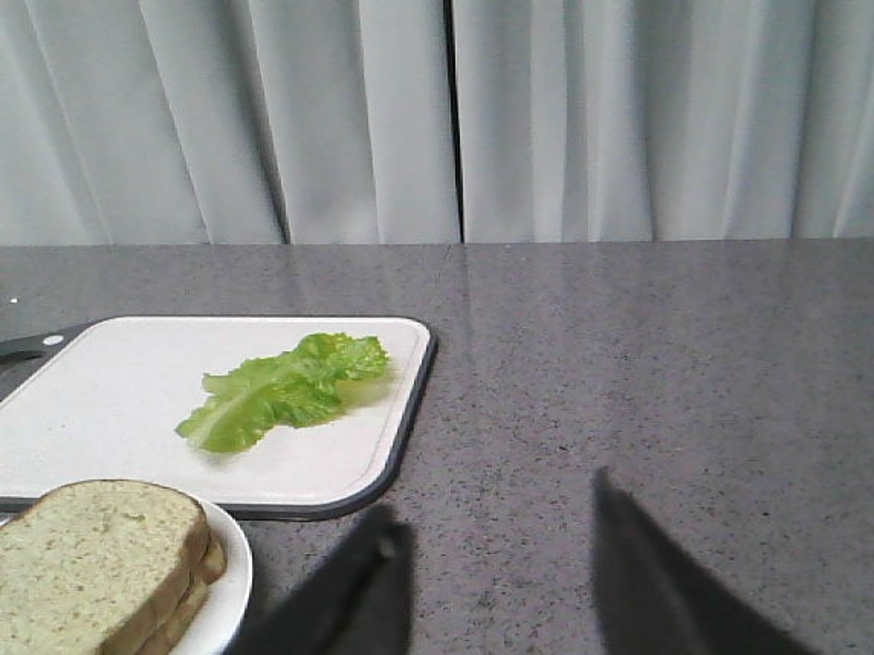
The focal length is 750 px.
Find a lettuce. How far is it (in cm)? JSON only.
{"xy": [283, 390], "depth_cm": 52.9}
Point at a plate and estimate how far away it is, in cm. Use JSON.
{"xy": [222, 603], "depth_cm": 37.4}
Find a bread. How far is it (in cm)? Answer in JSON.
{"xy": [84, 573], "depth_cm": 32.8}
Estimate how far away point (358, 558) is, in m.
0.09
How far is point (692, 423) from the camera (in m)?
0.51
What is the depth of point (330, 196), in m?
0.80
